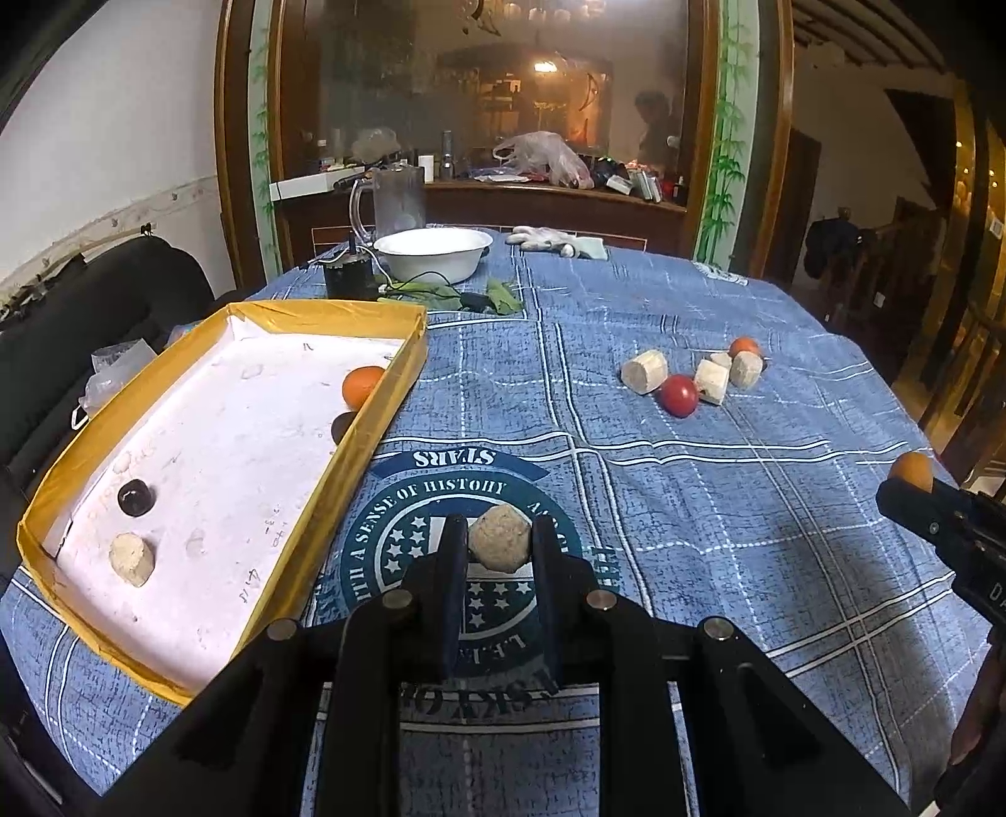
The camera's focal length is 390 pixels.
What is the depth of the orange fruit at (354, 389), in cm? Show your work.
Physical span ≈ 3.0 cm
Edges: (346, 403), (370, 365)
Span in the image = √((370 - 346)² + (403 - 365)²) = 45 px
Depth = focal length · physical span / span in the image = 390 · 3.0 / 45 = 26.0 cm
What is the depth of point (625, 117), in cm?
80.9
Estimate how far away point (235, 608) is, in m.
0.142
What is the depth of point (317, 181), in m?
0.828
